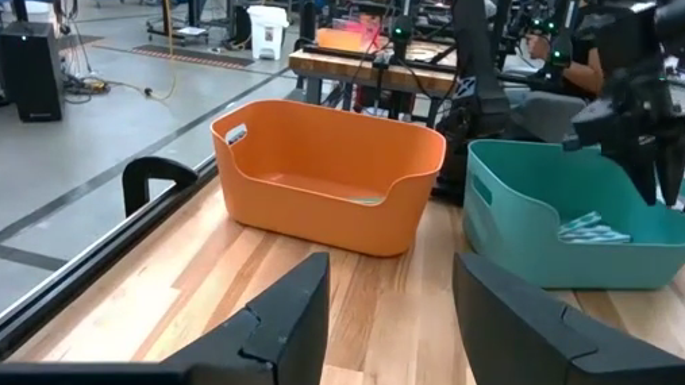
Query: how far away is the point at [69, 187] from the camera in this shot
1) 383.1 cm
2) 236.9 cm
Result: 2
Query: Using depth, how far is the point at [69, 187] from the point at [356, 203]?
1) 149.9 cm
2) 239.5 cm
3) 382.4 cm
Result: 2
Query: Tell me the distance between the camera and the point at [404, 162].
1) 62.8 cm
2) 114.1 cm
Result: 1
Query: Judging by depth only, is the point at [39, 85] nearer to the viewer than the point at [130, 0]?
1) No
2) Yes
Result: 2
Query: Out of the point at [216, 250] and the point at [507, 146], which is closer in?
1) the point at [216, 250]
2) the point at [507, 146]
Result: 1
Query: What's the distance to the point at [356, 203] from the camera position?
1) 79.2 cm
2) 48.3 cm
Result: 2
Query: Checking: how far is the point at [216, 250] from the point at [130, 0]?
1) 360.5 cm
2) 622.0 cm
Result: 2
